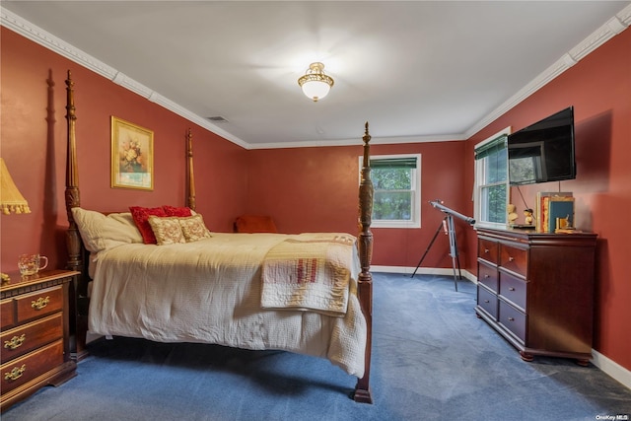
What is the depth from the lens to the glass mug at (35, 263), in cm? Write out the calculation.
Edges: (17, 264), (48, 264)
Real size across the view ≈ 18.9 cm
Size in the image = 48 − 17 = 31 px
Focal length ≈ 270 px
Depth = focal length × real size ÷ size in the image = 270 × 18.9 ÷ 31 = 164.6 cm
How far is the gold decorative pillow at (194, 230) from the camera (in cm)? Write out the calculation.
Edges: (183, 236), (208, 229)
Real size across the view ≈ 25.8 cm
Size in the image = √((208 − 183)² + (236 − 229)²) = 26 px
Depth = focal length × real size ÷ size in the image = 270 × 25.8 ÷ 26 = 267.9 cm
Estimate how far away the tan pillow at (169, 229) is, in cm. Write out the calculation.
Edges: (149, 217), (185, 242)
Real size across the view ≈ 38.6 cm
Size in the image = √((185 − 149)² + (242 − 217)²) = 44 px
Depth = focal length × real size ÷ size in the image = 270 × 38.6 ÷ 44 = 236.9 cm
